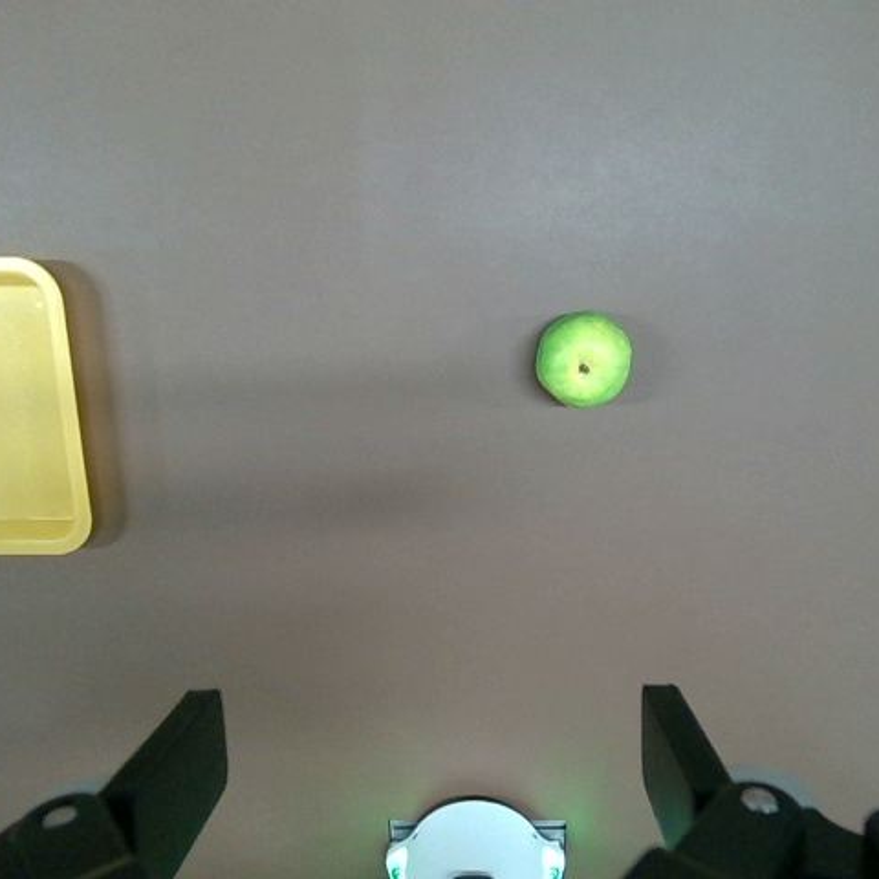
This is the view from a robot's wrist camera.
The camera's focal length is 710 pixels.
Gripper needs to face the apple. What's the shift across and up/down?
Right: 9.6 cm, up: 8.7 cm.

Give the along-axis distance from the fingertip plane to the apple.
Around 41.0 cm.

